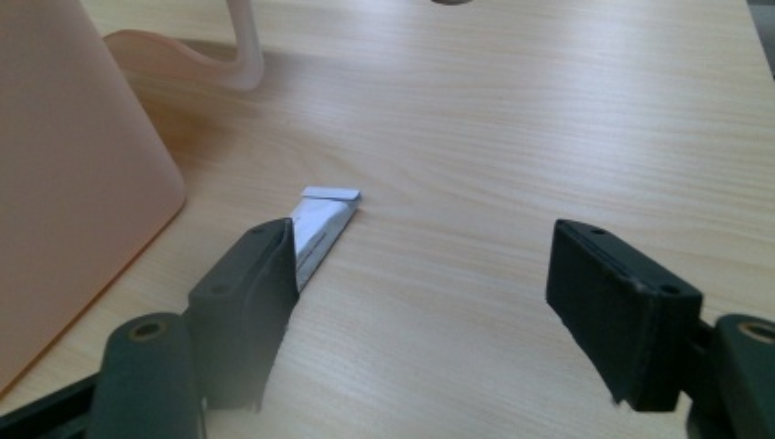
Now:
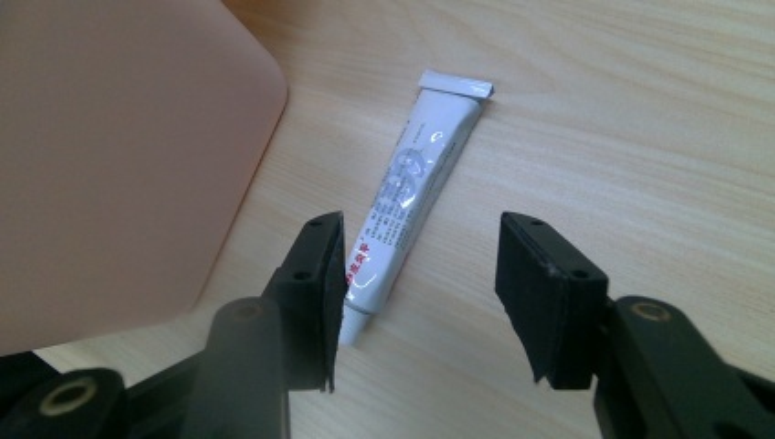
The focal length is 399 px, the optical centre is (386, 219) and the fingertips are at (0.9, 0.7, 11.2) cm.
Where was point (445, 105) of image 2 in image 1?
[320, 206]
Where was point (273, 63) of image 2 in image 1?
[176, 171]
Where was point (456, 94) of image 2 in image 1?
[330, 198]
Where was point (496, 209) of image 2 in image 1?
[362, 293]
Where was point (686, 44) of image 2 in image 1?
[503, 178]
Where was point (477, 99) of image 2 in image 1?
[347, 202]
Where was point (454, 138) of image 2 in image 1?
[325, 228]
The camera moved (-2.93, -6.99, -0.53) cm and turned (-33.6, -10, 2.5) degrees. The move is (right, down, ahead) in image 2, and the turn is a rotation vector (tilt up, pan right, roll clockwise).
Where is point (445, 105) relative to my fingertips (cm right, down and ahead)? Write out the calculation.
Match in image 1: (320, 206)
Lens distortion: small
Without the rotation = (320, 206) rotated by (33.6, 10, -2.5) degrees = (379, -61)
Disparity in y = -61 - 105 = -166 px
Pixels from centre = -61 - 219 = -280 px
Depth = (focal length * move down - pixels from centre * move ahead) / disparity = (399 * (-6.99) - (-280) * (-0.53)) / (-166) = (-2789.01 - 148.4) / (-166) = -2937.41 / (-166) = 17.7 cm
Right of the camera = (x - centre x) * depth / focal length = (445 - 386) * 17.7 / 399 = 2.6 cm
Down from the camera = (y - centre y) * depth / focal length = (105 - 219) * 17.7 / 399 = -5.1 cm
From the fingertips = (right, down, depth) - fingertips = (2.6, -5.1, 17.7) - (0.9, 0.7, 11.2) = (1.7, -5.8, 6.5) cm
Between the fingers? no
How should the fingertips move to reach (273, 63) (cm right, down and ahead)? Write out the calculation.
Match in image 1: (176, 171)
Lens distortion: small
Without the rotation = (176, 171) rotated by (33.6, 10, -2.5) degrees = (208, -92)
Disparity in y = -92 - 63 = -155 px
Pixels from centre = -92 - 219 = -311 px
Depth = (focal length * move down - pixels from centre * move ahead) / disparity = (399 * (-6.99) - (-311) * (-0.53)) / (-155) = (-2789.01 - 164.83) / (-155) = -2953.84 / (-155) = 19.1 cm
Right of the camera = (x - centre x) * depth / focal length = (273 - 386) * 19.1 / 399 = -5.4 cm
Down from the camera = (y - centre y) * depth / focal length = (63 - 219) * 19.1 / 399 = -7.5 cm
From the fingertips = (right, down, depth) - fingertips = (-5.4, -7.5, 19.1) - (0.9, 0.7, 11.2) = (-6.3, -8.2, 7.9) cm
Between the fingers? no
